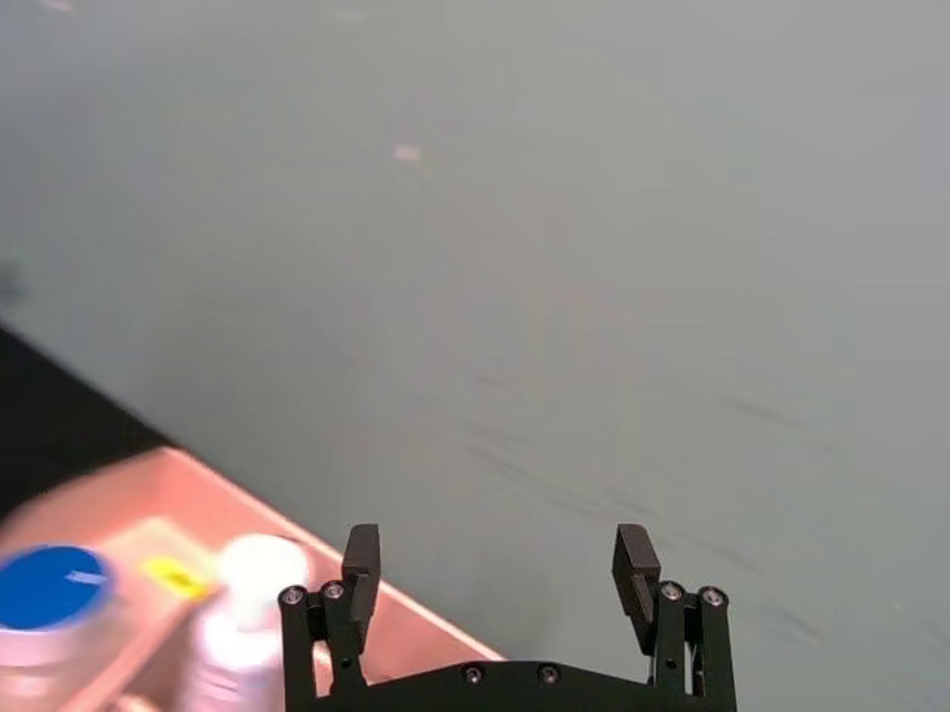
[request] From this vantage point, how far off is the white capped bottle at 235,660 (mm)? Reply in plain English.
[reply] The distance from the camera to the white capped bottle at 235,660 comes out to 246 mm.
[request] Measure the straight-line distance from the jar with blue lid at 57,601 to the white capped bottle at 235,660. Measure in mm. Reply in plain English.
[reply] The jar with blue lid at 57,601 and the white capped bottle at 235,660 sit about 87 mm from each other.
